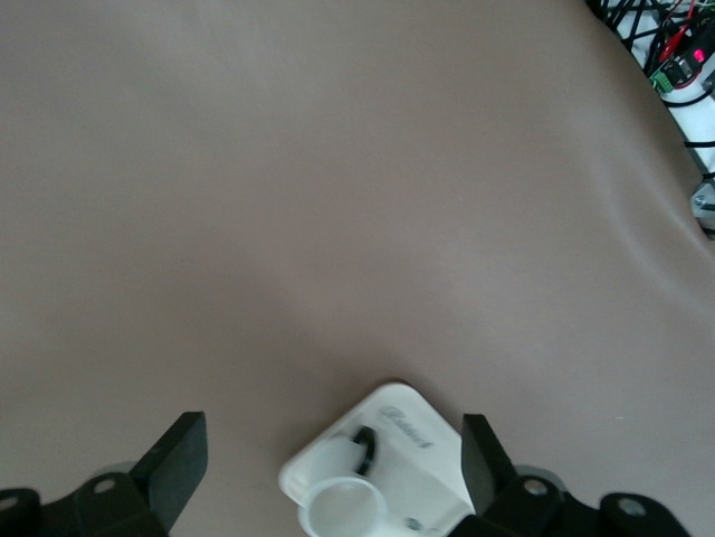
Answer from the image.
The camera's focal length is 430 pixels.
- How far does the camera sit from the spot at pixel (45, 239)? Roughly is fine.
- Approximately 47 cm
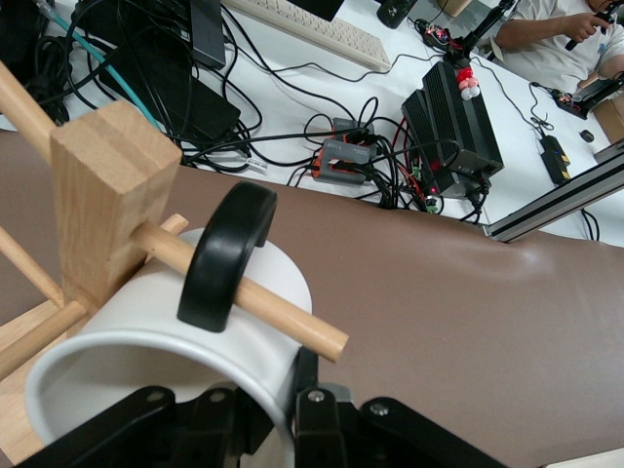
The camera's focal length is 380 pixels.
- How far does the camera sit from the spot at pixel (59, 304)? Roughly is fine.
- Approximately 26 cm
